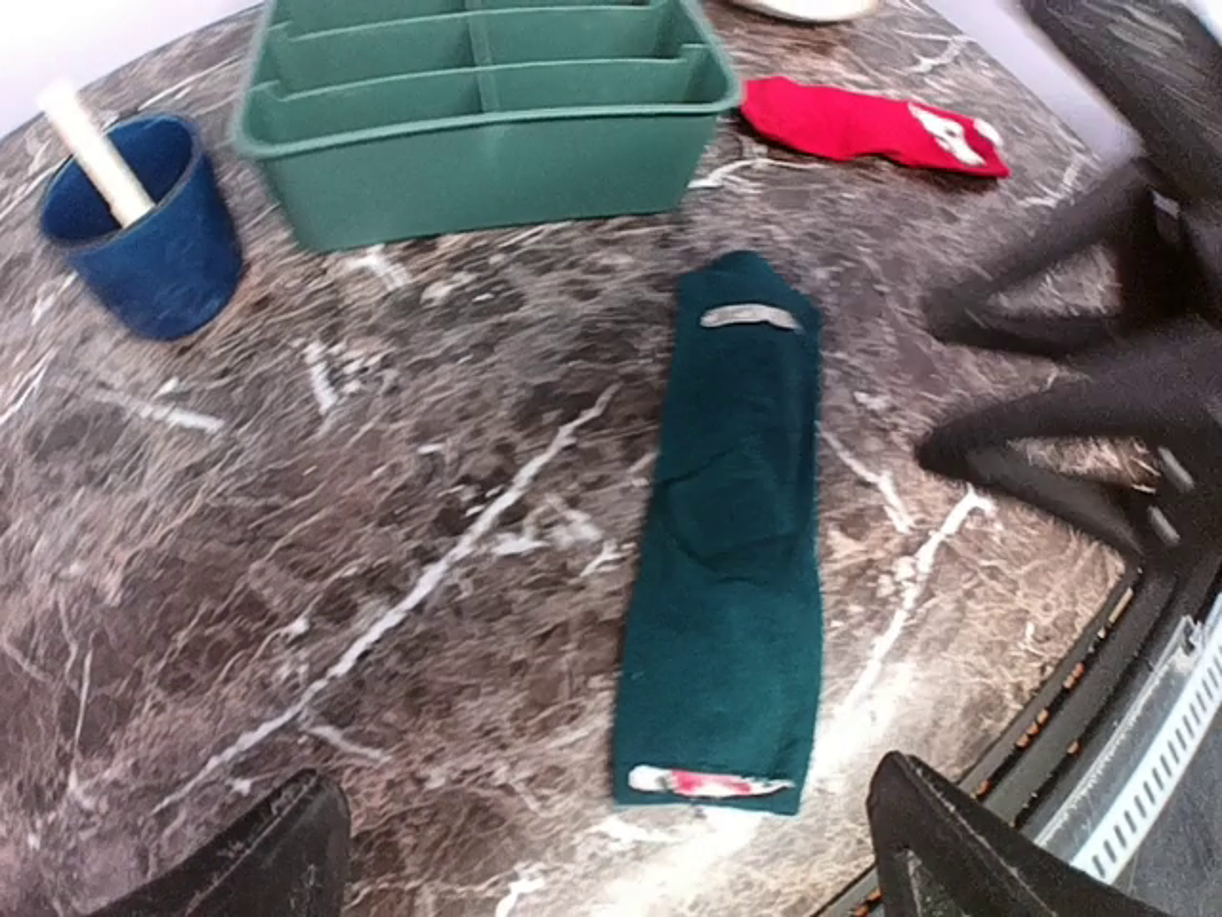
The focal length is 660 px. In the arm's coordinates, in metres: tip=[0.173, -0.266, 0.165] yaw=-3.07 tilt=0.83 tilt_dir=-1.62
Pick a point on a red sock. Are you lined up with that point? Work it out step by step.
Red sock: at (825, 123)
Spot straight below the gripper: (552, 757)
Offset right in the image ≈ 0.173 m
Offset up in the image ≈ 0.368 m
Image right, in the arm's axes = (cos(yaw), sin(yaw)) = (cos(-3.07), sin(-3.07)) = (-0.997, -0.072)
Image up, in the arm's axes = (-sin(yaw), cos(yaw)) = (0.072, -0.997)
Move = offset right * image right + offset up * image up = 0.173 * (-0.997, -0.072) + 0.368 * (0.072, -0.997) = (-0.146, -0.379) m
Goal = tip + move = (0.173, -0.266) + (-0.146, -0.379) = (0.027, -0.645) m
Distance to move = sqrt((-0.146)^2 + (-0.379)^2) = 0.406 m
Lined up (within 0.02 m)? 0.406 >= 0.02, so no
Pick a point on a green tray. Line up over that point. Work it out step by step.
Green tray: at (510, 138)
Spot straight below the gripper: (552, 757)
Offset right in the image ≈ -0.027 m
Offset up in the image ≈ 0.242 m
Image right, in the arm's axes = (cos(yaw), sin(yaw)) = (cos(-3.07), sin(-3.07)) = (-0.997, -0.072)
Image up, in the arm's axes = (-sin(yaw), cos(yaw)) = (0.072, -0.997)
Move = offset right * image right + offset up * image up = -0.027 * (-0.997, -0.072) + 0.242 * (0.072, -0.997) = (0.044, -0.239) m
Goal = tip + move = (0.173, -0.266) + (0.044, -0.239) = (0.217, -0.505) m
Distance to move = sqrt(0.044^2 + (-0.239)^2) = 0.243 m
Lined up before the move (within 0.02 m)? 0.243 >= 0.02, so no
